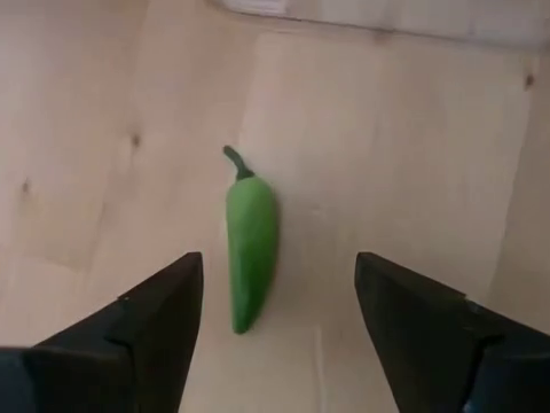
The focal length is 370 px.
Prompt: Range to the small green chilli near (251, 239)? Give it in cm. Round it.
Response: 13 centimetres from the camera.

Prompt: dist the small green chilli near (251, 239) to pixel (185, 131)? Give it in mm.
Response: My estimate is 49 millimetres.

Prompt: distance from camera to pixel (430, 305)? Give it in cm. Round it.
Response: Approximately 8 centimetres.

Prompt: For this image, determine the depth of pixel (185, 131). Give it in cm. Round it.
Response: Maybe 14 centimetres.

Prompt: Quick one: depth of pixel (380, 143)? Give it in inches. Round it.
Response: I'd say 5 inches.

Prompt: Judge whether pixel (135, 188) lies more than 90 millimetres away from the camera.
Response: yes

